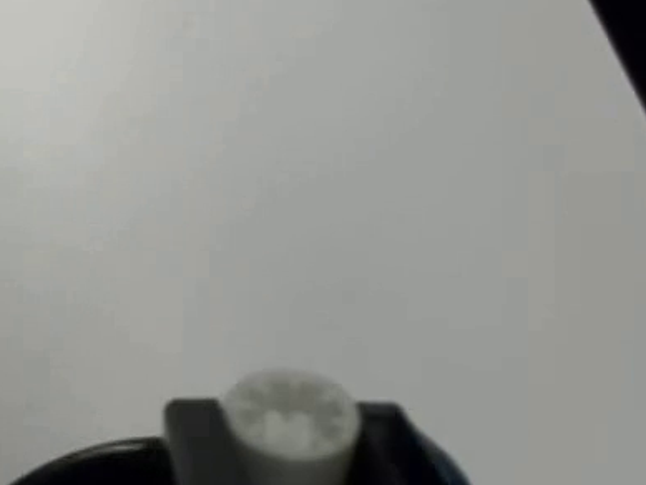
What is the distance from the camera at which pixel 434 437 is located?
328 millimetres

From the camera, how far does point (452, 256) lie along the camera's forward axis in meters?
0.342

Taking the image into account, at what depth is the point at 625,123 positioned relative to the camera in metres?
0.367

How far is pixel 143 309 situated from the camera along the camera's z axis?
12.32 inches

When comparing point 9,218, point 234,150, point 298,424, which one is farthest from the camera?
point 234,150

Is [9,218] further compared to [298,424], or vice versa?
[9,218]

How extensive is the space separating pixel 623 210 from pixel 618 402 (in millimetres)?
54

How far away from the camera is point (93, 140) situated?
12.62 inches

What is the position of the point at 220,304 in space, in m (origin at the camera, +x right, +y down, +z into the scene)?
(-0.027, 0.016, 0.319)

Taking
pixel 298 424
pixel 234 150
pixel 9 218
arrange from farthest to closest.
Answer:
pixel 234 150, pixel 9 218, pixel 298 424

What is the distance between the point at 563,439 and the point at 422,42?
0.114 meters

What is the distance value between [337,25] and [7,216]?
10.7 cm

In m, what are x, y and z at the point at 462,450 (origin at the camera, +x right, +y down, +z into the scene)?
(0.035, 0.055, 0.329)

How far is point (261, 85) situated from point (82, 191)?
0.190 ft

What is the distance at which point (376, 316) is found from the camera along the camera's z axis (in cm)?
33.1

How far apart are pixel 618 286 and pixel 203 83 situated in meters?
0.125

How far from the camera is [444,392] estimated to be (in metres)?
0.331

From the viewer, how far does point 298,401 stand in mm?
169

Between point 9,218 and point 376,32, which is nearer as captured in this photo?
point 9,218

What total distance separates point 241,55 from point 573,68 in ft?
0.309

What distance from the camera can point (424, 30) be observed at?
0.357m

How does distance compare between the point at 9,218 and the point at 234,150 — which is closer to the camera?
the point at 9,218

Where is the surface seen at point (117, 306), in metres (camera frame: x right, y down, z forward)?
(-0.053, 0.016, 0.311)
